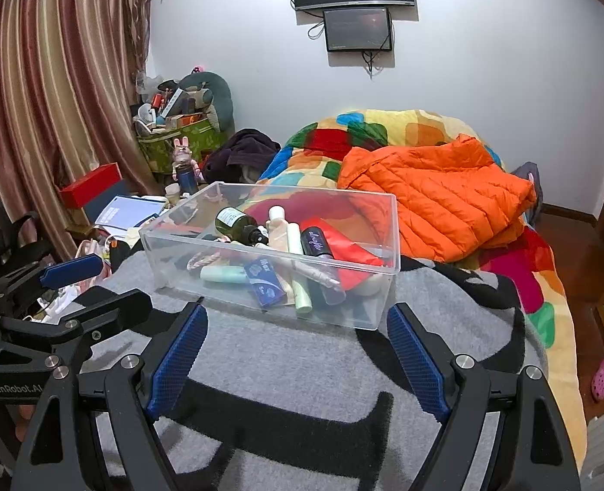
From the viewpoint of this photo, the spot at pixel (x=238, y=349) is 0.221m away.
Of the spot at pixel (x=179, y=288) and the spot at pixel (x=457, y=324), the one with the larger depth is the spot at pixel (x=179, y=288).
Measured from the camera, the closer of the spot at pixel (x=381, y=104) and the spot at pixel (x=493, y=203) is the spot at pixel (x=493, y=203).
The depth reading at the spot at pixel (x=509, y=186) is 0.413m.
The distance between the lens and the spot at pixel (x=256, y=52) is 1.473m.
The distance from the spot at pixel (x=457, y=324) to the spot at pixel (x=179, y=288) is 0.301m.
